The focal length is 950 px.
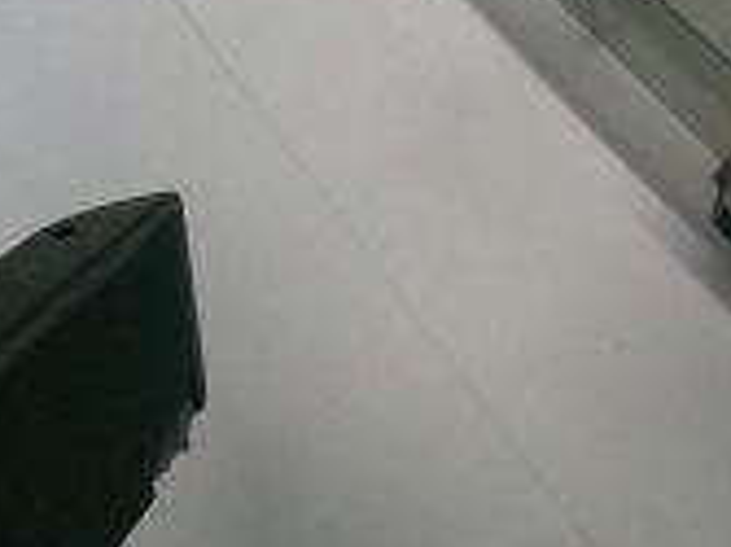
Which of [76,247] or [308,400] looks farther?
[308,400]

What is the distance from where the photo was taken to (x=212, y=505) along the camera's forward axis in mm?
184

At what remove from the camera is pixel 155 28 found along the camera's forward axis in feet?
0.722

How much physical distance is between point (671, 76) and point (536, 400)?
0.203 feet

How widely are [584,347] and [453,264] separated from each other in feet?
0.098

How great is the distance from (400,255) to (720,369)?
6.4 centimetres

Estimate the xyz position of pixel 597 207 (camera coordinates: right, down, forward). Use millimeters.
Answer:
(44, -12, 176)

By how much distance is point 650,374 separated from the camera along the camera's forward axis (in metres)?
0.164

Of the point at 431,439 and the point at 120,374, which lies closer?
the point at 120,374

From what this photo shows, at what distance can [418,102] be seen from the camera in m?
0.194

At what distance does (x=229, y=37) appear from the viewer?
21.3 centimetres

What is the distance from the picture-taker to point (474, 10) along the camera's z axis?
0.644ft

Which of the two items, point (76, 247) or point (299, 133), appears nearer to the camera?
point (76, 247)

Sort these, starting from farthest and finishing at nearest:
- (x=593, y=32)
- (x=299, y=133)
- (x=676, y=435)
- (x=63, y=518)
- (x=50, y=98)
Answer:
1. (x=50, y=98)
2. (x=299, y=133)
3. (x=593, y=32)
4. (x=676, y=435)
5. (x=63, y=518)

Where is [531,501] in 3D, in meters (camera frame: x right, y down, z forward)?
(0.029, 0.039, 0.165)

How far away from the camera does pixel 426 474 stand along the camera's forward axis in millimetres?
172

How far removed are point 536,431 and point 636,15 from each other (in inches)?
2.91

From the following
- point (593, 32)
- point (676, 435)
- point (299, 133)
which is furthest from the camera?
point (299, 133)

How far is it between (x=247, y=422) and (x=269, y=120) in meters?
0.061

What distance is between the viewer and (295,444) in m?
0.182

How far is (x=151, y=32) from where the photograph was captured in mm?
220

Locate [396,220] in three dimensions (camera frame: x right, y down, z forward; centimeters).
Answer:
(0.6, -1.0, 18.8)

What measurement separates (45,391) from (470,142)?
0.126 meters
